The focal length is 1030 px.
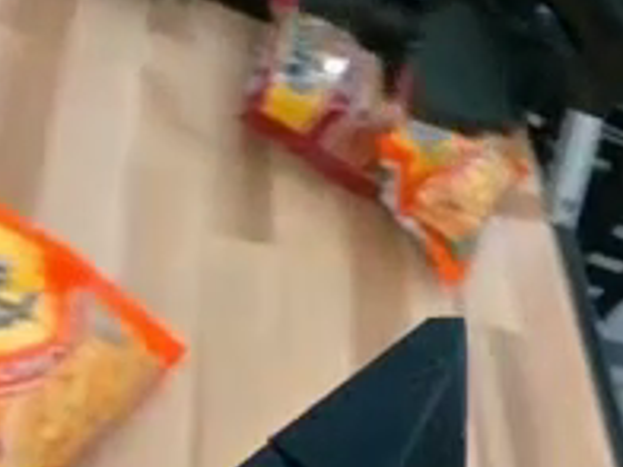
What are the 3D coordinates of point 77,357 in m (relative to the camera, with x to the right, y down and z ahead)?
(-0.097, 0.053, 0.472)

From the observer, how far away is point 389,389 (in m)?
0.087

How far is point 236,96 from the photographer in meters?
0.713

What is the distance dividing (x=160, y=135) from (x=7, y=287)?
7.69 inches

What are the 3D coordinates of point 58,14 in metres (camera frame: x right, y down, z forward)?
(-0.152, -0.137, 0.675)

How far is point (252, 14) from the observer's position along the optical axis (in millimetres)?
782

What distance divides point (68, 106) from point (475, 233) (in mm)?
268

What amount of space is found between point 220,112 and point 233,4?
0.120 metres

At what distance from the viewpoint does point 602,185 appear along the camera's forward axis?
3.075 ft

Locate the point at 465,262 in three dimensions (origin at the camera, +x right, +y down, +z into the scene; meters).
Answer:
(0.108, 0.020, 0.705)

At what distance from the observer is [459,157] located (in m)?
0.702

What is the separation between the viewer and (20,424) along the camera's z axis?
44.4 cm

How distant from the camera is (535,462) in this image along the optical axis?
625 millimetres

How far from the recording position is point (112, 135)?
2.067 feet

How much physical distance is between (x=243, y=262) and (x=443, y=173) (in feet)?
0.509

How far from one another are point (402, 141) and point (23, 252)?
0.899ft

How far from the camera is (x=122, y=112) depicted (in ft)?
2.122

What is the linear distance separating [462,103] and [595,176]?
18.32 inches
